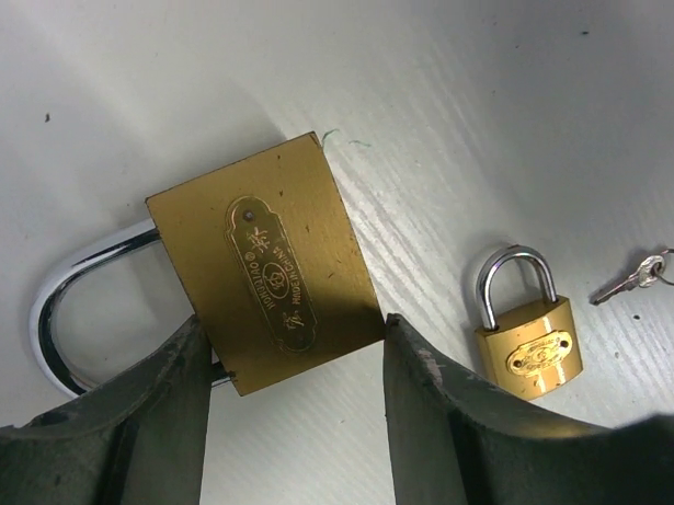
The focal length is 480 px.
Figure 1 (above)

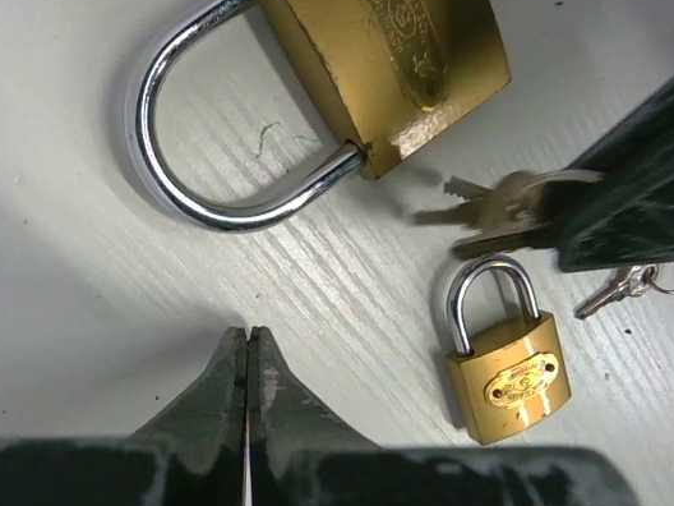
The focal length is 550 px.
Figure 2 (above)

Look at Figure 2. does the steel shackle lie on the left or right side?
right
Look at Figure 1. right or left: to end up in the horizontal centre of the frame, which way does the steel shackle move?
left
